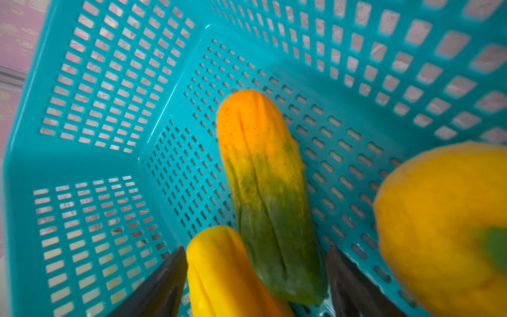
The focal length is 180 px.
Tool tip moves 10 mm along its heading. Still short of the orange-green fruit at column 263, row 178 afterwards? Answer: yes
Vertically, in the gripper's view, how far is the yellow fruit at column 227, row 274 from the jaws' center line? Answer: 23 mm down
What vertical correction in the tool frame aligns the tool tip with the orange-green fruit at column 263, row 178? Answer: 30 mm up
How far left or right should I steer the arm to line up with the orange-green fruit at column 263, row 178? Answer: 6 mm right
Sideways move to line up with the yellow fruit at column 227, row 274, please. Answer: 16 mm left
